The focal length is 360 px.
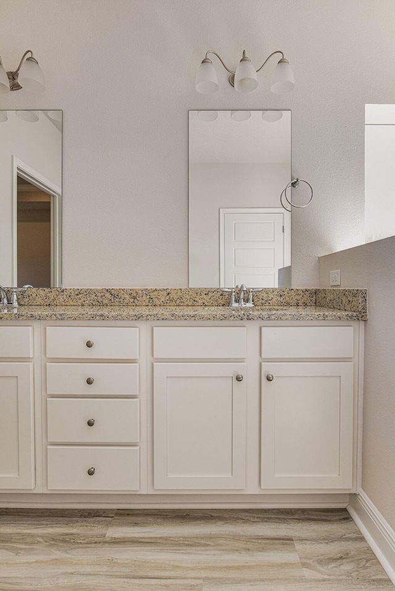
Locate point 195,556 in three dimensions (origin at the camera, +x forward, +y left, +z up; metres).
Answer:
(1.30, 0.01, -0.95)

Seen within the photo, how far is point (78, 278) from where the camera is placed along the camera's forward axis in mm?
2016

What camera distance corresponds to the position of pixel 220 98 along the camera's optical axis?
2.01 m

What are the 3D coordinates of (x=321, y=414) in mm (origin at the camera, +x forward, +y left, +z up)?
(1482, -514, -493)

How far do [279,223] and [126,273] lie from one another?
35.8 inches

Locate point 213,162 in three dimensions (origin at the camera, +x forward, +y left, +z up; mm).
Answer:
(2002, -88, 746)

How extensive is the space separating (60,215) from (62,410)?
3.56 ft

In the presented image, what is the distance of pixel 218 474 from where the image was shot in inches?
58.4

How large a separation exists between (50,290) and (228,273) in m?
1.00

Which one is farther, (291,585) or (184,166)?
(184,166)

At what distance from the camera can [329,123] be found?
202cm

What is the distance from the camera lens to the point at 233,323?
1.48m

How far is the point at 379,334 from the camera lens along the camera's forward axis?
1.37 metres

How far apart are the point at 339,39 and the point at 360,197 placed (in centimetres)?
88

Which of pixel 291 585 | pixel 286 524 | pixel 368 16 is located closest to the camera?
pixel 291 585

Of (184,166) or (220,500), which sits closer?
(220,500)

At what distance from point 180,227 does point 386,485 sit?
151 cm

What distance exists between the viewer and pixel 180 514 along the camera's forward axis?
5.07ft

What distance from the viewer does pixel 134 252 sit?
79.5 inches

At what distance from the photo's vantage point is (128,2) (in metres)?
1.98

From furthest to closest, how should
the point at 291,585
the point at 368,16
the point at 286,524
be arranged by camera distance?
the point at 368,16, the point at 286,524, the point at 291,585

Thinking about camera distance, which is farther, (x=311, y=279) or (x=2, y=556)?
(x=311, y=279)

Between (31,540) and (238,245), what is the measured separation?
1.62 m
